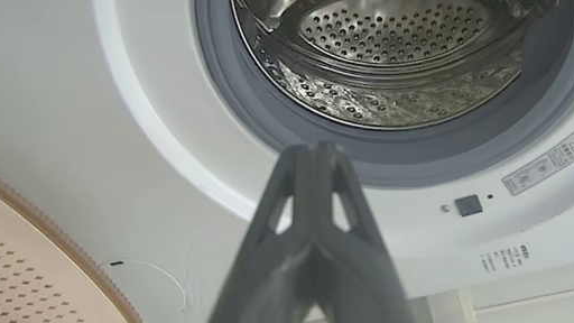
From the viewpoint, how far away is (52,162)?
58.1 centimetres

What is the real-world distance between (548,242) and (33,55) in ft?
1.698

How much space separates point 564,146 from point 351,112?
0.203 m

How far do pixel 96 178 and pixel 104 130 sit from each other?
0.210ft

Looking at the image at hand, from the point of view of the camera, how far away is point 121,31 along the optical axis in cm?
49.4

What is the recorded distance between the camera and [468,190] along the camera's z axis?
52.8 centimetres

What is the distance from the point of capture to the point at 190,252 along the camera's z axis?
0.621 metres

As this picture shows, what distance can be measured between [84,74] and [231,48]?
0.450 feet

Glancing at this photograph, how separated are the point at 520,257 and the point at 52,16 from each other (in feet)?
1.617

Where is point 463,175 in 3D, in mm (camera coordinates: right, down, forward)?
(170, 14, 520)

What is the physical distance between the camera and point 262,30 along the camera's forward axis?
20.66 inches

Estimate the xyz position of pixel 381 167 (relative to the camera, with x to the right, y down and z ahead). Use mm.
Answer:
(95, 7, 545)

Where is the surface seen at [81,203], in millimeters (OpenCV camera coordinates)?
(-220, 45, 608)

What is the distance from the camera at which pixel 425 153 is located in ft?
1.774

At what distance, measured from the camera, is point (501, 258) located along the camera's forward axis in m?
0.547

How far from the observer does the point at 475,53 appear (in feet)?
1.618

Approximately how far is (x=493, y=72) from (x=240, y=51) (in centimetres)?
23.4

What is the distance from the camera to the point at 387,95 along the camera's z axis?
0.531 metres
